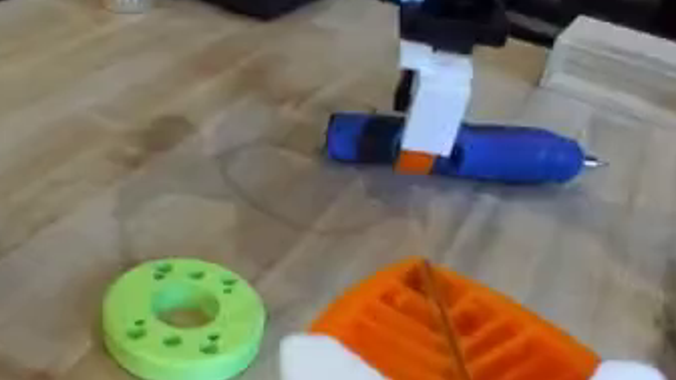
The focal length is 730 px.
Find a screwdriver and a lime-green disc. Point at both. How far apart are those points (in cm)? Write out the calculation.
Screwdriver: pixel (514, 155), depth: about 57.2 cm
Lime-green disc: pixel (182, 306), depth: about 41.3 cm
Gap across the image: about 26.8 cm
Depth gap = 57.2 - 41.3 = 15.9 cm
Total distance = sqrt(gap across the image^2 + depth gap^2) = sqrt(26.8^2 + 15.9^2) = 31.2 cm
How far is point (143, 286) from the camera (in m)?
0.409
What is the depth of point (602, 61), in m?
0.766
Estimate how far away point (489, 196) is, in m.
0.581
